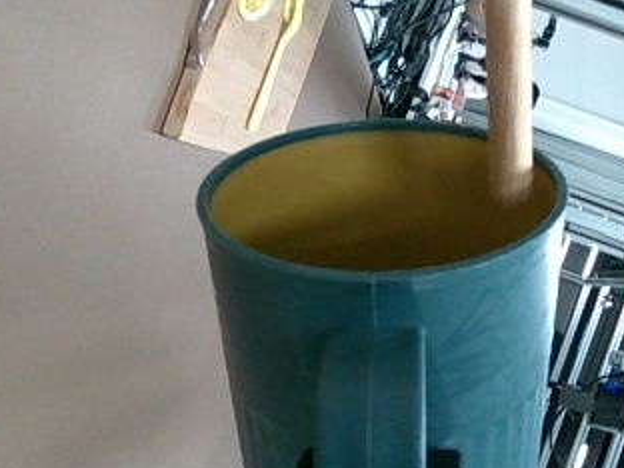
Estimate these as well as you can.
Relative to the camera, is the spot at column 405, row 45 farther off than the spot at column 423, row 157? yes
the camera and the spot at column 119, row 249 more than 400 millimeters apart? yes
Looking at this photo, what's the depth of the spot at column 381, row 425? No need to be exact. 119 millimeters.
